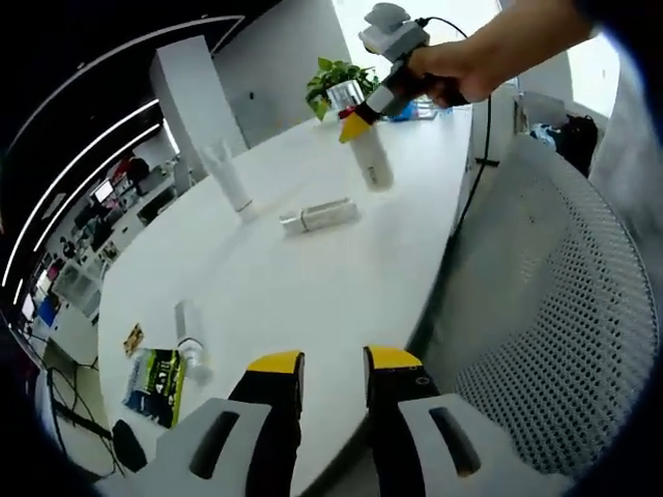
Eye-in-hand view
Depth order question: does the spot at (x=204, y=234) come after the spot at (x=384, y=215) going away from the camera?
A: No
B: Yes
B
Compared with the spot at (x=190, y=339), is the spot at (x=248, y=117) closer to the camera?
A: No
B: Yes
A
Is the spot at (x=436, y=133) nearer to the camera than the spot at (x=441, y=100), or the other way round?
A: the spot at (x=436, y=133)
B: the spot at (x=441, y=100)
B
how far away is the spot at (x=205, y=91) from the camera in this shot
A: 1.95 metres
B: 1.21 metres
A
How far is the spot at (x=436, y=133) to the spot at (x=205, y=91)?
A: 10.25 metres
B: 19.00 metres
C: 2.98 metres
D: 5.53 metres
C
